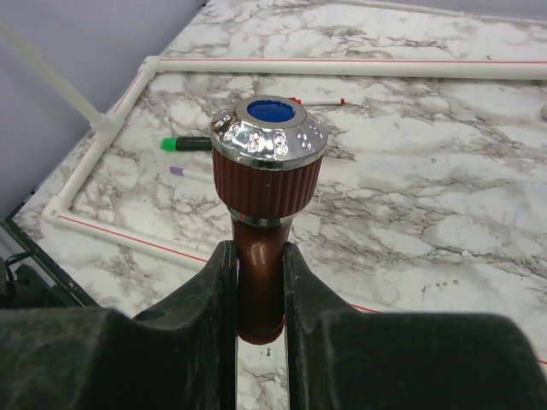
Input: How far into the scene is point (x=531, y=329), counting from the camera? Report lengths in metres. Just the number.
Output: 0.335
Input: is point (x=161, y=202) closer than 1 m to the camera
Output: Yep.
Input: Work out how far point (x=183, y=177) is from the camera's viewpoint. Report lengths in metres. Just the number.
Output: 0.570
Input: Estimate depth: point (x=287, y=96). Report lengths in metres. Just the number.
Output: 0.588
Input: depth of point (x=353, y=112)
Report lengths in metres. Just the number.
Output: 0.529
